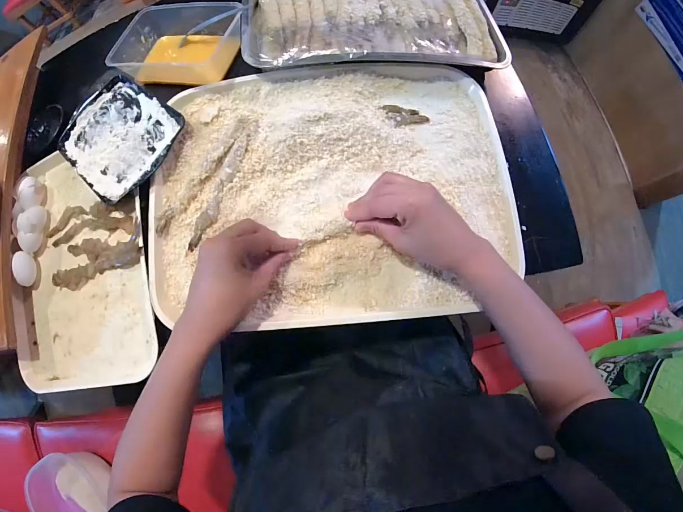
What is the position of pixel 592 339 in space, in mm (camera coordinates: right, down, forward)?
(505, 140, 542)

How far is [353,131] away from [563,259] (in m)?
0.30

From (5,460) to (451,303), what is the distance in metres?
1.20

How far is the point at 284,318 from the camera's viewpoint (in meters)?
0.34

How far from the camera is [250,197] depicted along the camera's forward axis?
14.38 inches

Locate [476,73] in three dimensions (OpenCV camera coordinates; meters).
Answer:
(0.180, -0.243, 0.384)

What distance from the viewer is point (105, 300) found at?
1.158 ft

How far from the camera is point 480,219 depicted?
14.57 inches

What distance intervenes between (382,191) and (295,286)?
12.8cm

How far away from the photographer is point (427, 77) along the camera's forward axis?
398 mm

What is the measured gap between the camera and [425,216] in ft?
0.99

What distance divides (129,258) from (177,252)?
0.203 feet

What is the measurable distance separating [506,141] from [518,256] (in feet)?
0.52

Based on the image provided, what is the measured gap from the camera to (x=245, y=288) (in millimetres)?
296

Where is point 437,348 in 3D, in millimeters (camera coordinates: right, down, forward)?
(134, 123, 451)

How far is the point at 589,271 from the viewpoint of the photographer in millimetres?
1179

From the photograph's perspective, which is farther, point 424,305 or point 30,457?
point 30,457

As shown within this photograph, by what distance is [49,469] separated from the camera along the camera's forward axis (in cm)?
41.7

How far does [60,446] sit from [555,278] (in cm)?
165.0

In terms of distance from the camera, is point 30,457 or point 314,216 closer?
point 314,216
